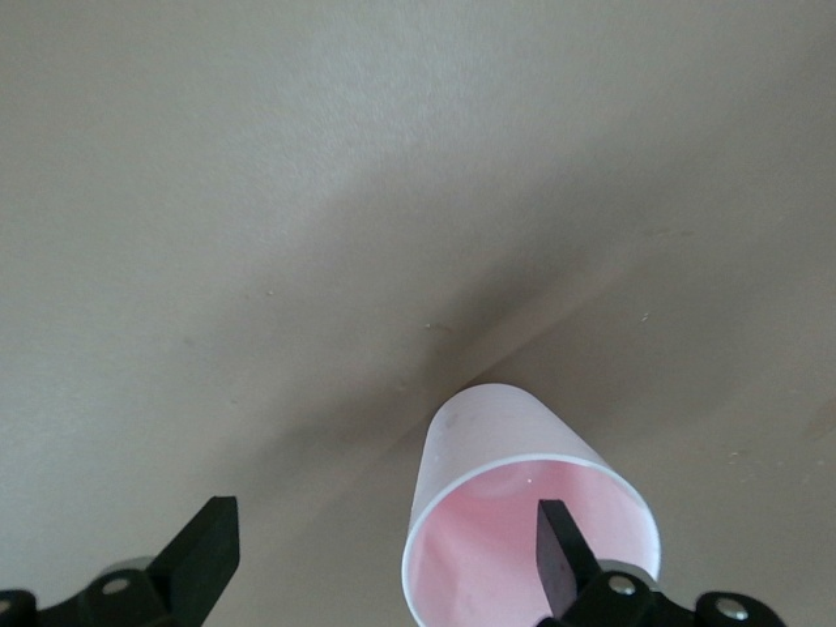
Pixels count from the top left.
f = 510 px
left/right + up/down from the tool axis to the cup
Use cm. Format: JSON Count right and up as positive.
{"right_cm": 3.3, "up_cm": 2.5}
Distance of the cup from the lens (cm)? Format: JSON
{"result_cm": 14.5}
